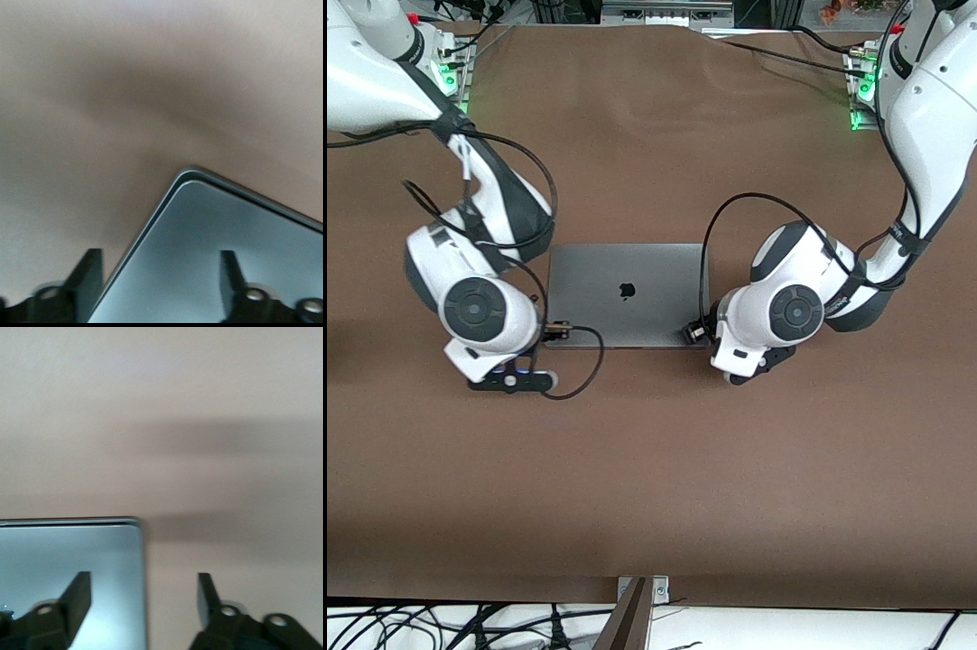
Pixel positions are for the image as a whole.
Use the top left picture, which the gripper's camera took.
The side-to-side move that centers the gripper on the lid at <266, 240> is 66 millimeters right.
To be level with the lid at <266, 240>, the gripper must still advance 35 millimeters.
